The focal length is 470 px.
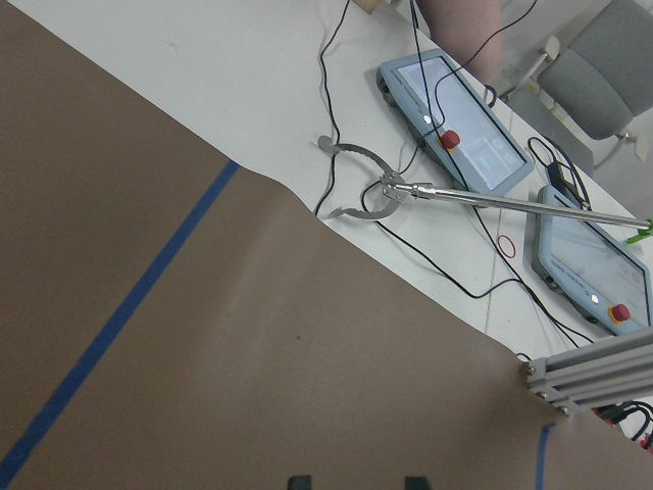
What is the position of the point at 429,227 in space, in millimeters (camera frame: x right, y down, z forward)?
(151, -30, 702)

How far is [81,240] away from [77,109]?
112 millimetres

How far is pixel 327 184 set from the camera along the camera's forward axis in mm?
626

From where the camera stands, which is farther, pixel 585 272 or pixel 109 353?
pixel 585 272

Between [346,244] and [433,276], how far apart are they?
251 millimetres

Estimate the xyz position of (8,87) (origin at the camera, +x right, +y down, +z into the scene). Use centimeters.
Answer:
(-23.1, -11.7, 34.3)

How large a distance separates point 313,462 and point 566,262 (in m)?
0.648

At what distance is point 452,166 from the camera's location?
2.462 ft

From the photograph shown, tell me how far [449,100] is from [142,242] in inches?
25.78

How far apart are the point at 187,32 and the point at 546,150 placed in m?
0.786

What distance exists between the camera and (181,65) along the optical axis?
58.5 cm

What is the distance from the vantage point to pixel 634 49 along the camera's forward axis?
6.003ft

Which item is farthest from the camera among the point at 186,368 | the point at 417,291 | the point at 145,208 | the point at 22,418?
the point at 417,291

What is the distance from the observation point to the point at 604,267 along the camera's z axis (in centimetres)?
87.7

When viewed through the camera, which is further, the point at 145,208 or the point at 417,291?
the point at 417,291

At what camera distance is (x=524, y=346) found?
69.5 cm

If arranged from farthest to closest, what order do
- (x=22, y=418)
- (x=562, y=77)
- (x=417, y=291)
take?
(x=562, y=77) > (x=417, y=291) > (x=22, y=418)

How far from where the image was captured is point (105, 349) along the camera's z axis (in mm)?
299

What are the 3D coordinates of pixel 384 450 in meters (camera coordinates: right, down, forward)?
(0.045, 0.159, 0.371)

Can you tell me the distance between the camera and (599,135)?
6.599 feet

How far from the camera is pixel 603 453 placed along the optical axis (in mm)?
509

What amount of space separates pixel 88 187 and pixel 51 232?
0.044 m

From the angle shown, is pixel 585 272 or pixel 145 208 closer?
pixel 145 208
